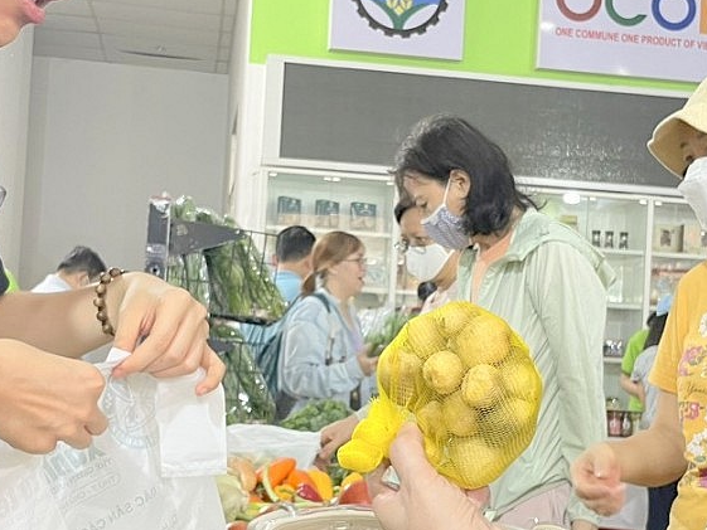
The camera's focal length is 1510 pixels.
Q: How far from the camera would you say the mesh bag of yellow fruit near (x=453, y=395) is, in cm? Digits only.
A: 125
